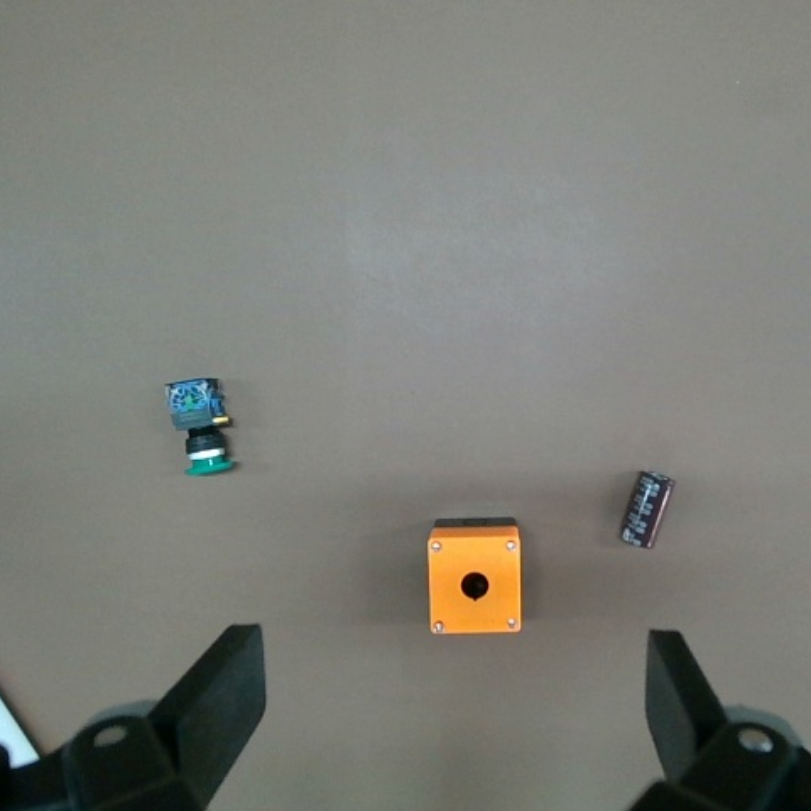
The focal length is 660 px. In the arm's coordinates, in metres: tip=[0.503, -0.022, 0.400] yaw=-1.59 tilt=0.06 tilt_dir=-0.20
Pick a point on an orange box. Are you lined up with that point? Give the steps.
Orange box: at (475, 553)
Going straight down, the gripper lands at: (482, 450)
Gap right in the picture ≈ -0.007 m
Gap up in the picture ≈ -0.074 m
Picture right, in the arm's axes = (cos(yaw), sin(yaw)) = (cos(-1.59), sin(-1.59)) = (-0.019, -1.000)
Picture up, in the arm's axes = (-sin(yaw), cos(yaw)) = (1.000, -0.019)
Move = gap right × picture right + gap up × picture up = -0.007 × (-0.019, -1.000) + (-0.074) × (1.000, -0.019) = (-0.074, 0.008) m
New position = tip + move = (0.503, -0.022) + (-0.074, 0.008) = (0.429, -0.014) m
Distance to move = √((-0.074)² + 0.008²) = 0.074 m
Lined up (within 0.02 m)? 0.074 ≥ 0.02, so no
